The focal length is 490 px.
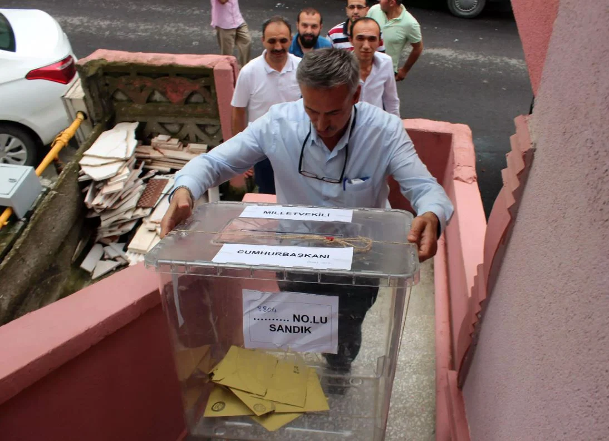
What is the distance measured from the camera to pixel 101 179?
14.1ft

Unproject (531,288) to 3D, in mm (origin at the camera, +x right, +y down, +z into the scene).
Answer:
(647, 195, 1405)

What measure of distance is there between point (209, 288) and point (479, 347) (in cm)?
112

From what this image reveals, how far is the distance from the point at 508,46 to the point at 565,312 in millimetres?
8227

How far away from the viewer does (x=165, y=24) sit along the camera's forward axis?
9.05 m

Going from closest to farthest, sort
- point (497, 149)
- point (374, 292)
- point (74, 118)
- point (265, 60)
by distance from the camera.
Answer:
point (374, 292)
point (265, 60)
point (74, 118)
point (497, 149)

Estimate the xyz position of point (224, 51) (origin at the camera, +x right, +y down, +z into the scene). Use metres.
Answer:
(-1.10, -2.30, 6.71)

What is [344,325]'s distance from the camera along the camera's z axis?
1.47m

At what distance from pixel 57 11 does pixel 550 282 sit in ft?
35.7

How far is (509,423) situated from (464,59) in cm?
733

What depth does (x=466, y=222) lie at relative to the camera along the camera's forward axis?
9.14 ft

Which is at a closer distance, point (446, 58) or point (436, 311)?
point (436, 311)

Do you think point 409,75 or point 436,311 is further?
point 409,75

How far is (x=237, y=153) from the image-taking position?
6.72 feet

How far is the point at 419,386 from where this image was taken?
2.66 m

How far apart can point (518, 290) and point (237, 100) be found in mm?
2819

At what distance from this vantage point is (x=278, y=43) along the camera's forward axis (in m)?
3.77

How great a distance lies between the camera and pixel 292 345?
1.45 metres

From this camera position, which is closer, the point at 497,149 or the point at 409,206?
the point at 409,206

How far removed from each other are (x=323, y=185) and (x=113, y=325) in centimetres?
101

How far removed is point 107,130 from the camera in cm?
469

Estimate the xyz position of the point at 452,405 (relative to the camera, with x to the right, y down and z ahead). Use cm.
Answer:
(65, 81, 216)

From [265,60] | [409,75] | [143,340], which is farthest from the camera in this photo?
[409,75]
